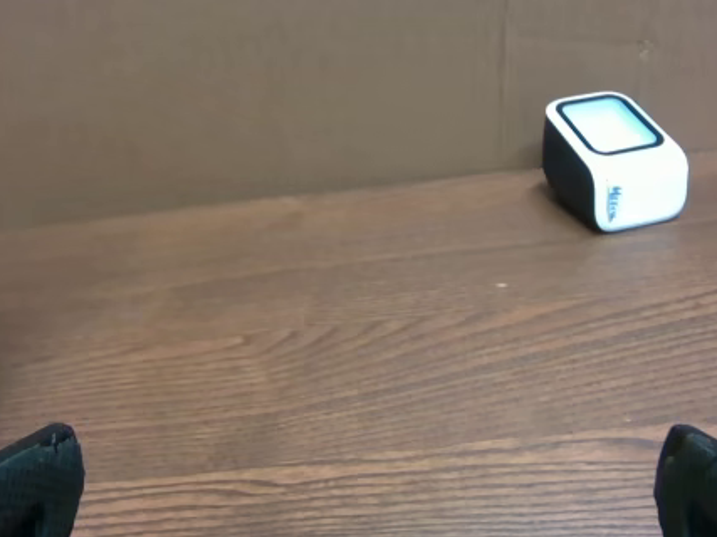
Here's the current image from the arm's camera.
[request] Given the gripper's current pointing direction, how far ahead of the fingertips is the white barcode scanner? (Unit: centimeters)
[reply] ~37.3 cm.
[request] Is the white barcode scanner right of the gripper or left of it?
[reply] Right.
